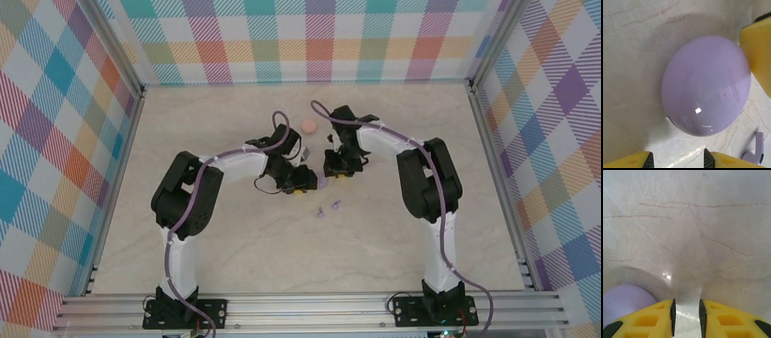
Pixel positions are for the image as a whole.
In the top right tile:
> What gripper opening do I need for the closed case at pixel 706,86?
The span of the closed case at pixel 706,86 from edge to edge is 1.6 inches.
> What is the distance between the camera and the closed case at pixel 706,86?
From the viewpoint of this photo, the closed case at pixel 706,86 is 3.1 inches away.
